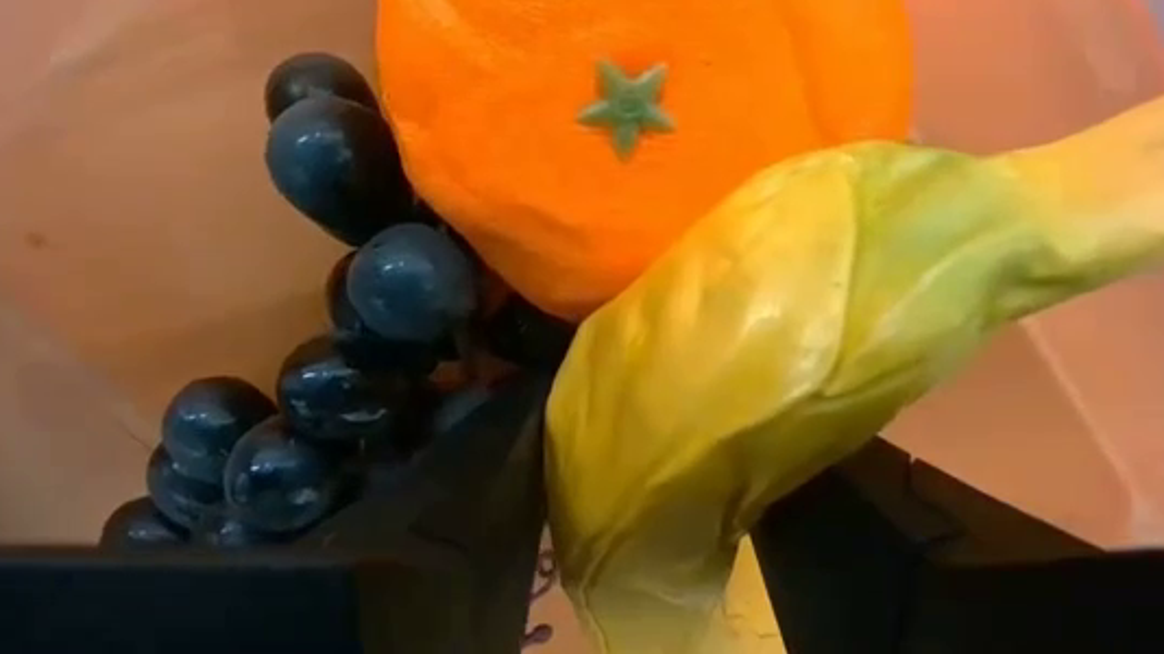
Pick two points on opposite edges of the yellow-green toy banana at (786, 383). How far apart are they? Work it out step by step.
Physical size ≈ 7.6 cm
Edge pixels: (559, 564), (1129, 112)
Size in pixels = √((1129 − 559)² + (564 − 112)²) = 727 px
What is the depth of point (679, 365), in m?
0.069
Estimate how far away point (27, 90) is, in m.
0.134
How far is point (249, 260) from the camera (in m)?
0.145
